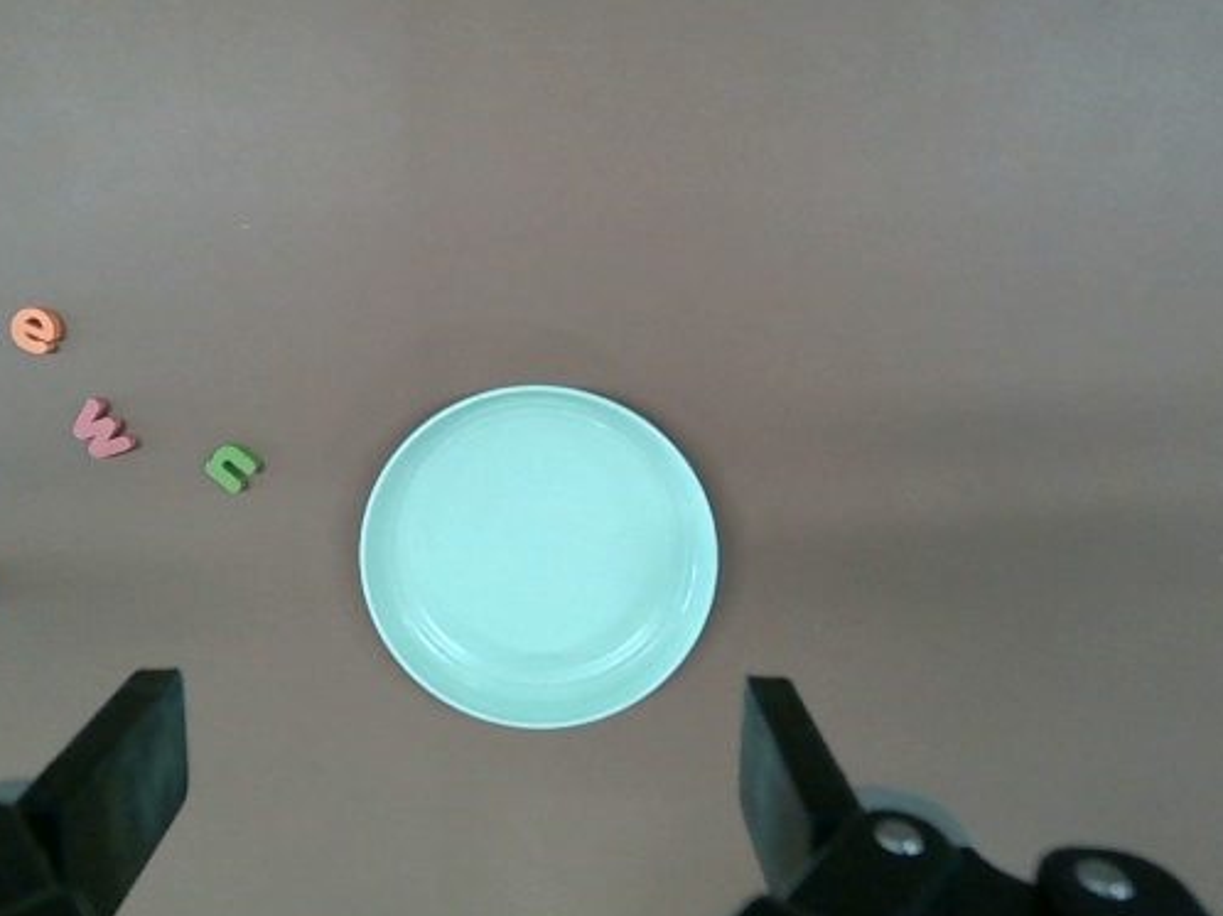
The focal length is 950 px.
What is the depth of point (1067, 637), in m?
0.54
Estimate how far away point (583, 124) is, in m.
0.52
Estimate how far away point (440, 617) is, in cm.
55.2
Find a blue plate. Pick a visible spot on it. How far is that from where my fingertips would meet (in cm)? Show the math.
Where the fingertips would meet: pixel (471, 698), depth: about 16.4 cm
Blue plate: pixel (541, 543), depth: about 54.4 cm
Forward = object depth - fingertip depth = 54.4 - 16.4 = 38.0 cm
Right of the fingertips: about 1.5 cm
Down from the fingertips: about 5.0 cm
Distance = sqrt(forward^2 + right^2 + down^2) = sqrt(38.0^2 + 1.5^2 + 5.0^2) = 38.4 cm
